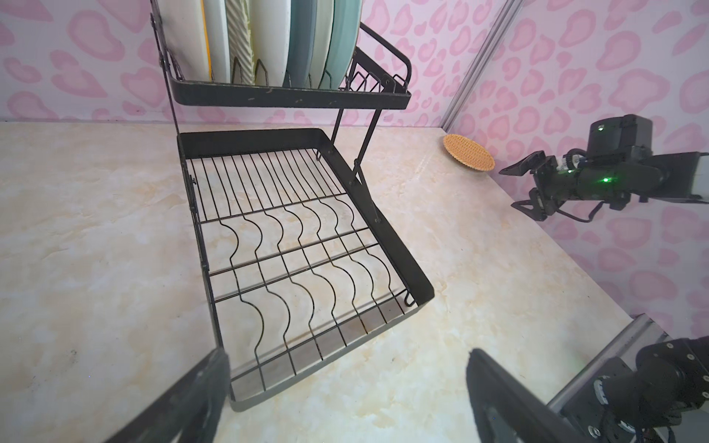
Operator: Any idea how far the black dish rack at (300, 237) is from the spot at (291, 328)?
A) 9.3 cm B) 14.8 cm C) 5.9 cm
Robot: B
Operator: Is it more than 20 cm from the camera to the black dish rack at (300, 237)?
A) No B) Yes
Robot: B
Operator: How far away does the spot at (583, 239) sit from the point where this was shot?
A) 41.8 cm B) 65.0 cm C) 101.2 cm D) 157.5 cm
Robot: B
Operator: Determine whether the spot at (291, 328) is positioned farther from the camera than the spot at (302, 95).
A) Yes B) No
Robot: A
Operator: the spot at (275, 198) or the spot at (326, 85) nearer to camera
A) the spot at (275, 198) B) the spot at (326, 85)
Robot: B
